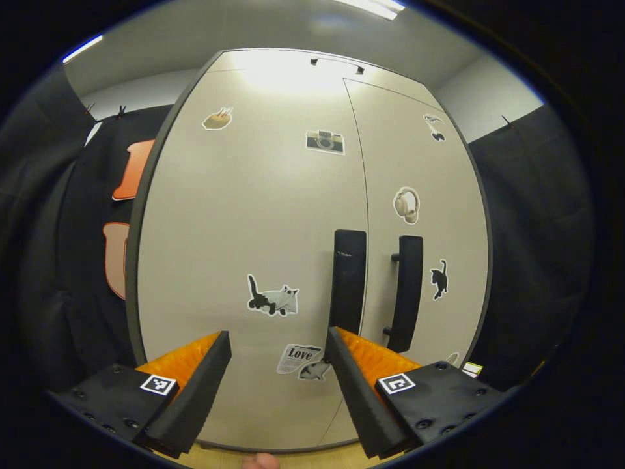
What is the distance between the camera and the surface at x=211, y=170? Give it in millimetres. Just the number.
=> 205
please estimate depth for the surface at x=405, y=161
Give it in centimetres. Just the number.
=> 26.2
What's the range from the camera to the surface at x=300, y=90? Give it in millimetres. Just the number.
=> 260
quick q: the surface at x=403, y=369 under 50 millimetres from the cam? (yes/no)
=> No.
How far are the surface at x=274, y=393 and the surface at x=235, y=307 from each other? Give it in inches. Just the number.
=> 5.3
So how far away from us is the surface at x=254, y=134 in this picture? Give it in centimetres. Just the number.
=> 22.6
